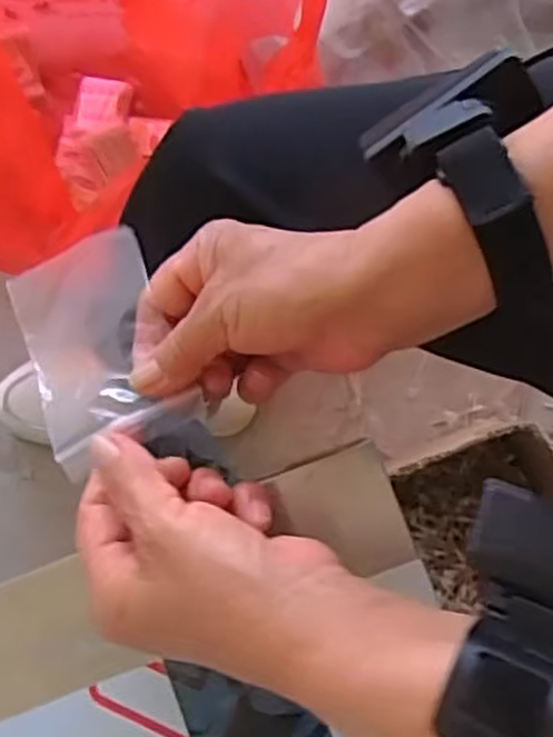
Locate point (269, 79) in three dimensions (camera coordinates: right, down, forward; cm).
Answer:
(-0.5, -23.3, 65.5)

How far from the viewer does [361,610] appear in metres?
0.286

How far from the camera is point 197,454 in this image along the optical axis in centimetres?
40.1

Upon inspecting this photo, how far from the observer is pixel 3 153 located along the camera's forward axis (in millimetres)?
749

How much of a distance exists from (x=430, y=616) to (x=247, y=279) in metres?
0.137

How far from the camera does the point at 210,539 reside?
0.295 meters

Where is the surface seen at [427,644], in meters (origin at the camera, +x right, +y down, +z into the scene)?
(0.048, 0.087, 0.275)

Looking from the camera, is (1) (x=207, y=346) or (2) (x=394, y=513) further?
(2) (x=394, y=513)

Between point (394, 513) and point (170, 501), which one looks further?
point (394, 513)

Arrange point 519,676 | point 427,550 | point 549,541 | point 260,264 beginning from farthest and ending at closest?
point 427,550 → point 260,264 → point 549,541 → point 519,676

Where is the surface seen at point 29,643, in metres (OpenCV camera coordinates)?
(-0.114, 0.125, 0.399)

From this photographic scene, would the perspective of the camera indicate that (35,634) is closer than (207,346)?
No

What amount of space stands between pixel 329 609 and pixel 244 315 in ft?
0.361

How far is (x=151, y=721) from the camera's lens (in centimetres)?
38.9

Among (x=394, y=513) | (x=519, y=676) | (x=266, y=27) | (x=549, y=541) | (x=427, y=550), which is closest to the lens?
(x=519, y=676)

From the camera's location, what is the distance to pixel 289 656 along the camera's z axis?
0.277 meters

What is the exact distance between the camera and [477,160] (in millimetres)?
291

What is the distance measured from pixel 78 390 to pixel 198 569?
116 millimetres

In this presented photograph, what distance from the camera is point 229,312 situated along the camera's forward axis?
322mm

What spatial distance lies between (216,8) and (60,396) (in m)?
0.421

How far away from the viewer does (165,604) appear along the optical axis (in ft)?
0.960

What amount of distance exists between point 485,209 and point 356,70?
0.463m

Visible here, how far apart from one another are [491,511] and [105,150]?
0.655 metres
